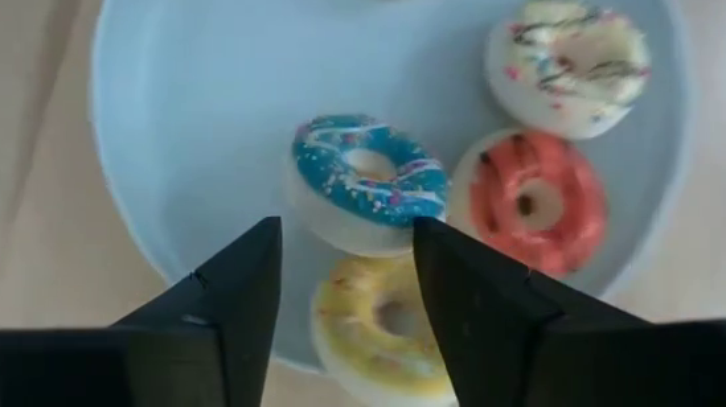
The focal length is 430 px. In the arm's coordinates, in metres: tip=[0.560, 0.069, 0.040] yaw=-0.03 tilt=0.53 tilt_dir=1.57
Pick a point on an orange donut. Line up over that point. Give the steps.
Orange donut: pixel (532, 210)
Where the gripper would land: (359, 241)
Gap right in the image ≈ 0.054 m
Gap up in the image ≈ 0.009 m
Image right, in the arm's axes = (cos(yaw), sin(yaw)) = (cos(-0.03), sin(-0.03)) = (1.000, -0.030)
Image up, in the arm's axes = (-sin(yaw), cos(yaw)) = (0.030, 1.000)
Move = gap right · image right + gap up · image up = 0.054 · (1.000, -0.030) + 0.009 · (0.030, 1.000) = (0.054, 0.007) m
Goal = tip + move = (0.560, 0.069) + (0.054, 0.007) = (0.614, 0.076) m
Length of the move = √(0.054² + 0.007²) = 0.054 m
Lined up already (within 0.02 m)? 0.054 ≥ 0.02, so no
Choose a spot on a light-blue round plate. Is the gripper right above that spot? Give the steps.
Light-blue round plate: pixel (246, 45)
Where the gripper would land: (359, 241)
Gap right in the image ≈ -0.037 m
Gap up in the image ≈ 0.069 m
Image right, in the arm's axes = (cos(yaw), sin(yaw)) = (cos(-0.03), sin(-0.03)) = (1.000, -0.030)
Image up, in the arm's axes = (-sin(yaw), cos(yaw)) = (0.030, 1.000)
Move = gap right · image right + gap up · image up = -0.037 · (1.000, -0.030) + 0.069 · (0.030, 1.000) = (-0.035, 0.070) m
Goal = tip + move = (0.560, 0.069) + (-0.035, 0.070) = (0.525, 0.139) m
Length of the move = √((-0.035)² + 0.070²) = 0.078 m
Lined up (within 0.02 m)? 0.078 ≥ 0.02, so no
